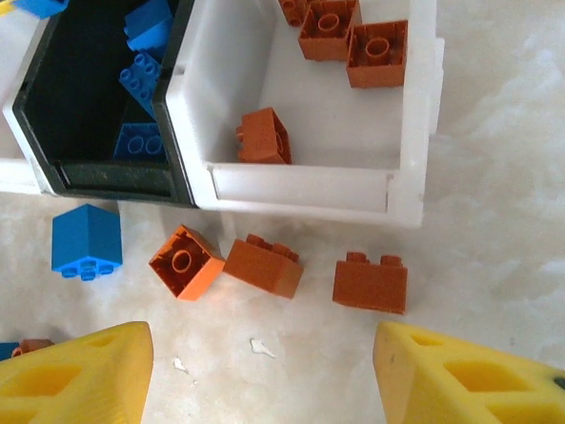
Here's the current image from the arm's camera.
Operator: Which way, right or left, should the view swing so the shot moves off the blue lego at (86, 233) and onto the orange brick at (366, 285)?
1. right 2. left
Robot: 1.
Operator: Should I tell a person facing the camera to turn to their right from the blue lego at (86, 233) to find the orange brick at (366, 285)?
1. yes 2. no
Robot: 2.
